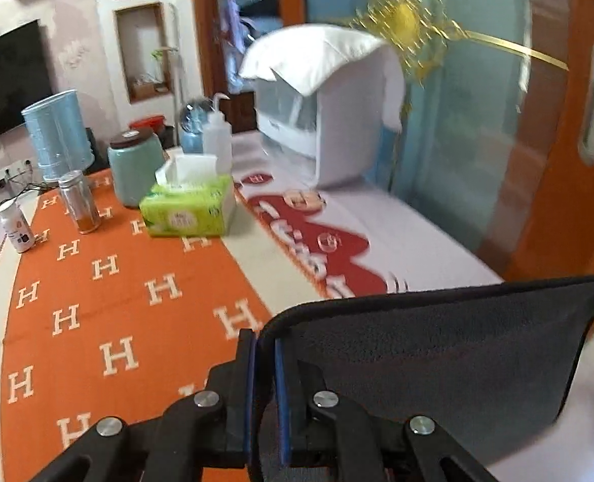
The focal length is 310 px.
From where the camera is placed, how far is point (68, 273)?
0.393 m

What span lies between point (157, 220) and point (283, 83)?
32.9 cm

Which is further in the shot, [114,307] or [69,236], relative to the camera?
[69,236]

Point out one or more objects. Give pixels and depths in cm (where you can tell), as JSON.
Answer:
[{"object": "towel", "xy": [438, 353]}, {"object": "squeeze bottle", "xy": [217, 143], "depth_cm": 61.4}, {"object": "orange H-pattern cloth", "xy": [98, 322], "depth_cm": 32.5}, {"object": "green tissue box", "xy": [187, 213], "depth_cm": 43.9}, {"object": "white appliance", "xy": [326, 105], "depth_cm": 47.0}, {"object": "teal canister", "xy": [134, 168], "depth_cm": 48.8}]

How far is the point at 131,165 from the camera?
48.4cm

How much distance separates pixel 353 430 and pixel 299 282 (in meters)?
0.335

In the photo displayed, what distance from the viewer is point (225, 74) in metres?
1.361

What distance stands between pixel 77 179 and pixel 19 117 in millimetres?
1608

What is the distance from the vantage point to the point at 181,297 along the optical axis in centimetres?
36.8

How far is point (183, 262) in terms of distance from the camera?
0.420m

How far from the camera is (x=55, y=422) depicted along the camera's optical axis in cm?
21.1

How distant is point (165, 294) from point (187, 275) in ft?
0.138

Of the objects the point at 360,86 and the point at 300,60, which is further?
the point at 360,86

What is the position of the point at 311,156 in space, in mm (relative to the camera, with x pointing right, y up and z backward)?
(28, 150, -540)

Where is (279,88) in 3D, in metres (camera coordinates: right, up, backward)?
(-0.026, 0.286, -0.535)

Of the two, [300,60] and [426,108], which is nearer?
[300,60]

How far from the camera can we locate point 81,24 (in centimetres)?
116.0

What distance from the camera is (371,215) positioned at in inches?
20.67
